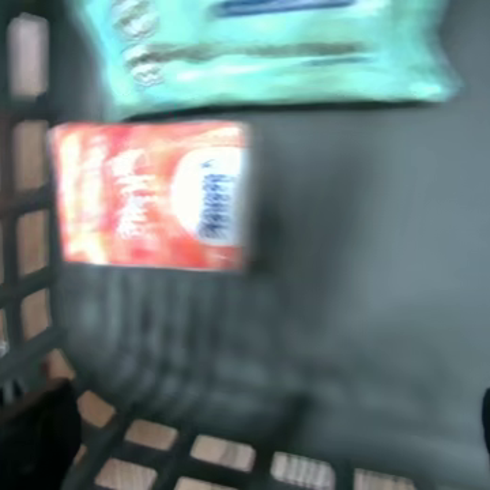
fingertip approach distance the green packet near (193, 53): 9.2 centimeters
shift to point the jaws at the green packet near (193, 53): 3.1 centimeters left and 6.5 centimeters up
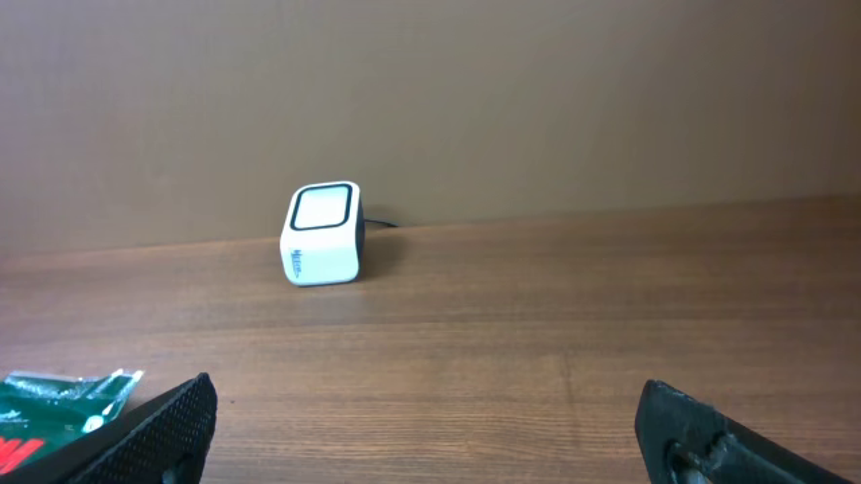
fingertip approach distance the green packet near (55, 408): 18.9 centimeters
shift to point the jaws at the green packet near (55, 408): 30.2 centimeters left and 19.9 centimeters down
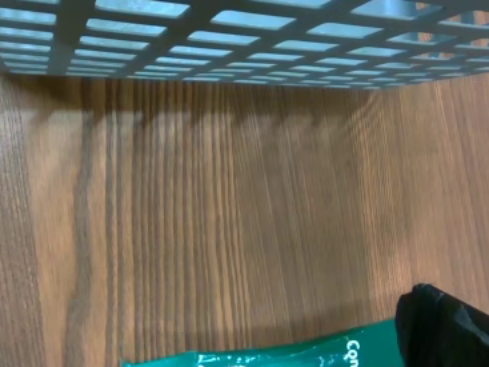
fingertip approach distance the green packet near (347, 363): 16.6 centimeters
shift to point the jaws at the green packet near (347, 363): 12.0 centimeters right and 22.9 centimeters down
